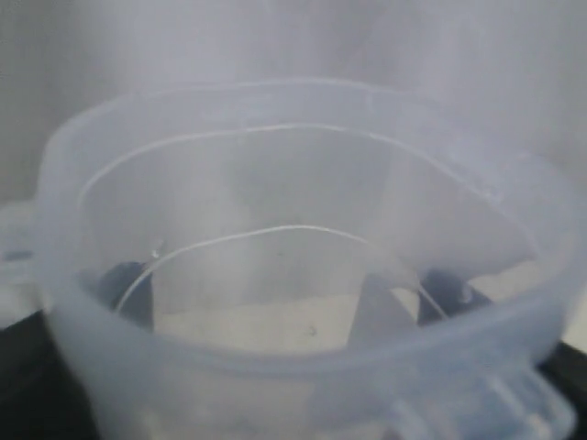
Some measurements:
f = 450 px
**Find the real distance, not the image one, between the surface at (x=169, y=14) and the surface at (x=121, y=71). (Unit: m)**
Approximately 0.034 meters.

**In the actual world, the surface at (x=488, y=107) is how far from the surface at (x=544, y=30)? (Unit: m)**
approx 0.049 meters

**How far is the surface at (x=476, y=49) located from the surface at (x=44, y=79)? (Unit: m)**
Best guess: 0.217 meters.

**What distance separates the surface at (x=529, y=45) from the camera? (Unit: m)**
About 0.257 meters from the camera.

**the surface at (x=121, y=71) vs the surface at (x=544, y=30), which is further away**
That's the surface at (x=544, y=30).

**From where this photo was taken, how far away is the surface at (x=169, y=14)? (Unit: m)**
Estimated at 0.196 meters.

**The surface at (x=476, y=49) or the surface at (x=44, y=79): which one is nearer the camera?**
Going with the surface at (x=44, y=79).

